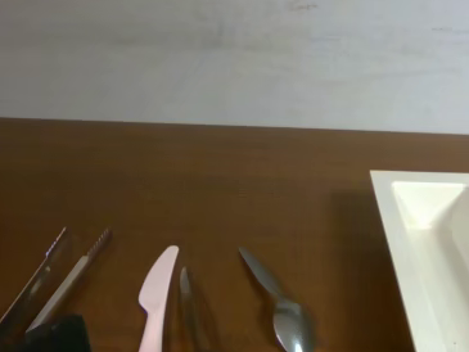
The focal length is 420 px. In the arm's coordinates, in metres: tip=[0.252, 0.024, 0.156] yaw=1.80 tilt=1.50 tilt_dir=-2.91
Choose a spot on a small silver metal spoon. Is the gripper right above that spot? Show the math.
Small silver metal spoon: pixel (292, 320)
Spot straight below the gripper: below the picture
Gap right in the picture ≈ 0.004 m
Gap up in the picture ≈ 0.136 m
Picture right, in the arm's axes = (cos(yaw), sin(yaw)) = (cos(1.80), sin(1.80)) = (-0.227, 0.974)
Picture up, in the arm's axes = (-sin(yaw), cos(yaw)) = (-0.974, -0.227)
Move = gap right × picture right + gap up × picture up = 0.004 × (-0.227, 0.974) + 0.136 × (-0.974, -0.227) = (-0.133, -0.027) m
New position = tip + move = (0.252, 0.024) + (-0.133, -0.027) = (0.119, -0.003) m
Distance to move = √((-0.133)² + (-0.027)²) = 0.136 m
Lined up (within 0.02 m)? 0.136 ≥ 0.02, so no
